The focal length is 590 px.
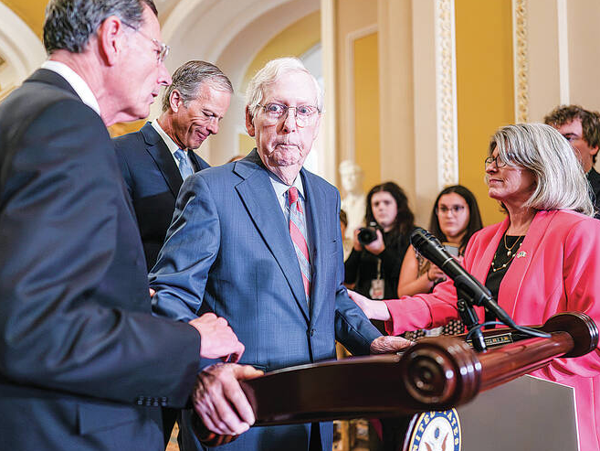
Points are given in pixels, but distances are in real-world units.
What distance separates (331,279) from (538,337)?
0.56 m

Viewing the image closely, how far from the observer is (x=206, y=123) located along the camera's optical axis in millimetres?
2408

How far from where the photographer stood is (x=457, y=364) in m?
0.82

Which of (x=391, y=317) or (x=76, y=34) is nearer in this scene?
(x=76, y=34)

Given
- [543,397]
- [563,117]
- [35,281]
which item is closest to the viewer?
[35,281]

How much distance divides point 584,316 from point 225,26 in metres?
7.98

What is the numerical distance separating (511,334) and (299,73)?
90 centimetres

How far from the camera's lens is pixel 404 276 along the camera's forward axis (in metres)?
3.53

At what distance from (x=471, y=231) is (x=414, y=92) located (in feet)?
4.25

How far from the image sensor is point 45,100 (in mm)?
916

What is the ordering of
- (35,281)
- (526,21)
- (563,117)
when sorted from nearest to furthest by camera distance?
(35,281) → (563,117) → (526,21)

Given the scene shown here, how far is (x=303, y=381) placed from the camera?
957 mm

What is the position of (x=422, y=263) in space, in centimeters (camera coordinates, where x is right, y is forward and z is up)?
(72, 348, -22)

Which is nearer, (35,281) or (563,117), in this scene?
(35,281)

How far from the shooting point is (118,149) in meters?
2.22

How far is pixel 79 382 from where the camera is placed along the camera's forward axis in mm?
854

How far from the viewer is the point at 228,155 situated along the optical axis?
9.77 m

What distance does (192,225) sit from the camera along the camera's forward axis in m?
1.47

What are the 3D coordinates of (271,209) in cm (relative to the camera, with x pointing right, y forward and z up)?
(-8, 157, 4)

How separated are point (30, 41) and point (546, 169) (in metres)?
9.83

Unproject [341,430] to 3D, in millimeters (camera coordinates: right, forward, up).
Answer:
(300, 4307, -1498)

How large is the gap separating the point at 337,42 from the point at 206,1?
232 cm

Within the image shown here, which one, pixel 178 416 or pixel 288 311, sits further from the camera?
pixel 178 416
